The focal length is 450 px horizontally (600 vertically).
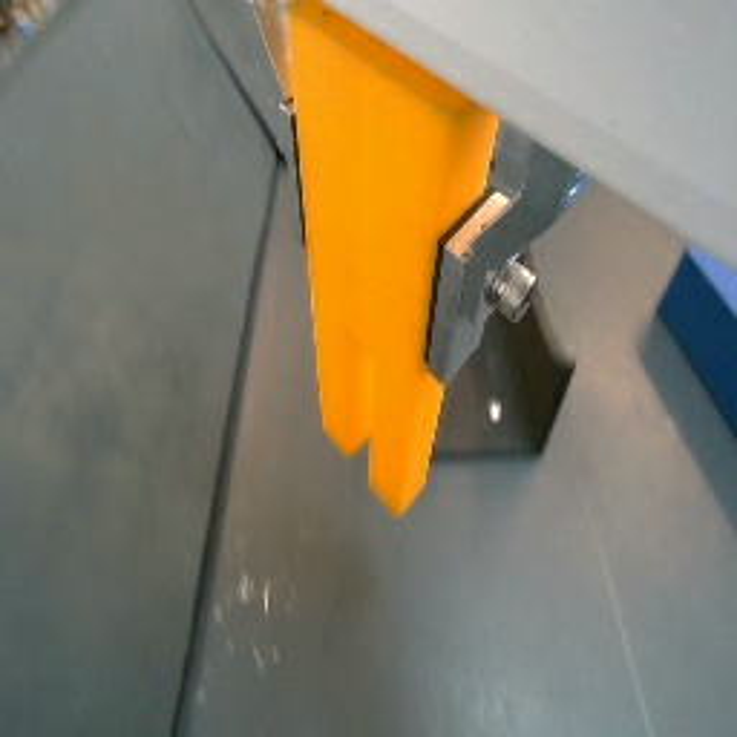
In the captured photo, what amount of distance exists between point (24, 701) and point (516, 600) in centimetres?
25.0

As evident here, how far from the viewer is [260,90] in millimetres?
501

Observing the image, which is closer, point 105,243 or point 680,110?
point 680,110

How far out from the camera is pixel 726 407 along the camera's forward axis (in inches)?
12.63

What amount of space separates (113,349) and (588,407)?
33.2cm

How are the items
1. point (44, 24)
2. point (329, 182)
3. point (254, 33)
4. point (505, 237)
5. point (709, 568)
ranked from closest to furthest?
point (505, 237)
point (329, 182)
point (709, 568)
point (44, 24)
point (254, 33)

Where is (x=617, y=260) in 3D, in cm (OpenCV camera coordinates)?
(23.8, -7.5, 41.3)

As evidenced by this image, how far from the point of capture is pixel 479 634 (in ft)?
0.845

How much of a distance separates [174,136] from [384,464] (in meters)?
0.321

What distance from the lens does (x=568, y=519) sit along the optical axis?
0.951 ft

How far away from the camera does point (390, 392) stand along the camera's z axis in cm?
17.0

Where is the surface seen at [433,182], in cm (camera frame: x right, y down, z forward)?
(1.8, -3.4, 10.8)

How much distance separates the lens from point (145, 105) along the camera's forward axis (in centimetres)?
38.3

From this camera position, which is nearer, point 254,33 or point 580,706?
point 580,706

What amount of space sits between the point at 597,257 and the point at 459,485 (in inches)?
9.17

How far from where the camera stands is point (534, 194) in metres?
0.098

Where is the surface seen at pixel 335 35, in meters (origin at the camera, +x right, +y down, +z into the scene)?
(-0.006, -0.060, 0.107)

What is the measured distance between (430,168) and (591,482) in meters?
0.258

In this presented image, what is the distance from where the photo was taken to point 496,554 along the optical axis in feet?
0.920

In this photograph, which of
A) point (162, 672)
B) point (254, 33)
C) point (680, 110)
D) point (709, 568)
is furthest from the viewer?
point (254, 33)

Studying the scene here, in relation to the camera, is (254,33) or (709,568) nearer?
(709,568)

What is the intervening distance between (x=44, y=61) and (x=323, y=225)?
1.011ft

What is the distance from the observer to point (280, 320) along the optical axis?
15.26 inches
